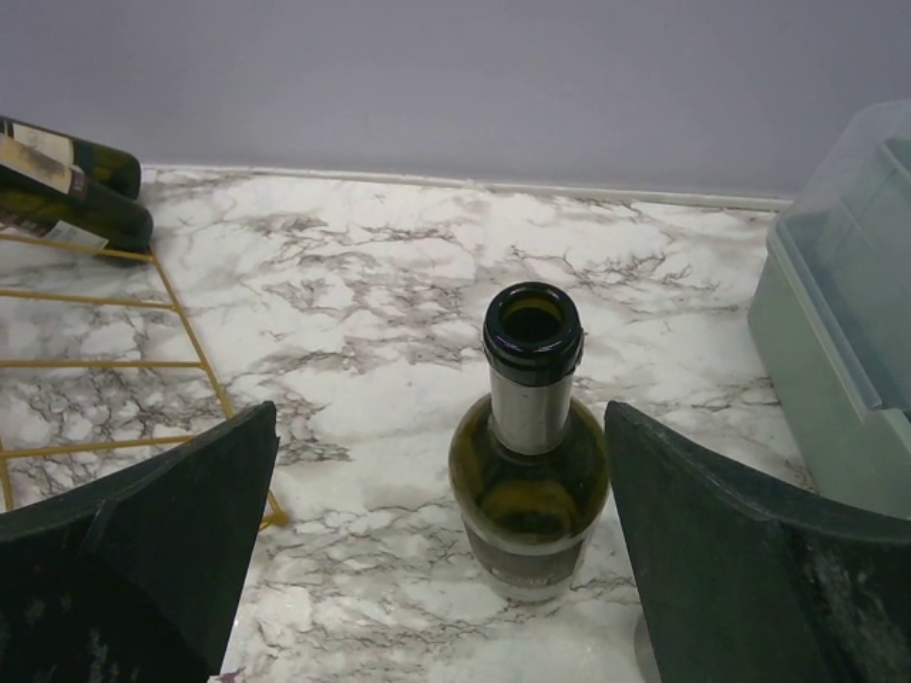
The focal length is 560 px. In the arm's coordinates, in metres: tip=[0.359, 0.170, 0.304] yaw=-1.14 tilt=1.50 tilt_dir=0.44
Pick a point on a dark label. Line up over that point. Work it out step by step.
Dark label: pixel (520, 569)
Where the gripper would land: (496, 618)
Gap right in the image ≈ 0.018 m
Gap up in the image ≈ -0.001 m
Image right, in the arm's axes = (cos(yaw), sin(yaw)) = (cos(-1.14), sin(-1.14)) = (0.418, -0.909)
Image up, in the arm's axes = (-sin(yaw), cos(yaw)) = (0.909, 0.418)
Move = gap right * image right + gap up * image up = 0.018 * (0.418, -0.909) + (-0.001) * (0.909, 0.418) = (0.007, -0.017) m
Goal = tip + move = (0.359, 0.170) + (0.007, -0.017) = (0.366, 0.153) m
Distance to move = sqrt(0.007^2 + (-0.017)^2) = 0.018 m
Already lined up (within 0.02 m)? 0.018 < 0.02, so yes
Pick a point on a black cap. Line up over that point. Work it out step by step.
Black cap: pixel (533, 327)
Where the gripper would land: (496, 618)
Gap right in the image ≈ 0.027 m
Gap up in the image ≈ 0.027 m
Image right, in the arm's axes = (cos(yaw), sin(yaw)) = (cos(-1.14), sin(-1.14)) = (0.418, -0.909)
Image up, in the arm's axes = (-sin(yaw), cos(yaw)) = (0.909, 0.418)
Move = gap right * image right + gap up * image up = 0.027 * (0.418, -0.909) + 0.027 * (0.909, 0.418) = (0.036, -0.013) m
Goal = tip + move = (0.359, 0.170) + (0.036, -0.013) = (0.395, 0.157) m
Distance to move = sqrt(0.036^2 + (-0.013)^2) = 0.038 m
Already lined up (within 0.02 m)? 0.038 >= 0.02, so no
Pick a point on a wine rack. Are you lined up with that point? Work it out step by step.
Wine rack: pixel (276, 515)
Where the gripper would land: (496, 618)
Gap right in the image ≈ -0.167 m
Gap up in the image ≈ 0.076 m
Image right, in the arm's axes = (cos(yaw), sin(yaw)) = (cos(-1.14), sin(-1.14)) = (0.418, -0.909)
Image up, in the arm's axes = (-sin(yaw), cos(yaw)) = (0.909, 0.418)
Move = gap right * image right + gap up * image up = -0.167 * (0.418, -0.909) + 0.076 * (0.909, 0.418) = (-0.001, 0.184) m
Goal = tip + move = (0.359, 0.170) + (-0.001, 0.184) = (0.358, 0.354) m
Distance to move = sqrt((-0.001)^2 + 0.184^2) = 0.184 m
Lined up (within 0.02 m)? 0.184 >= 0.02, so no
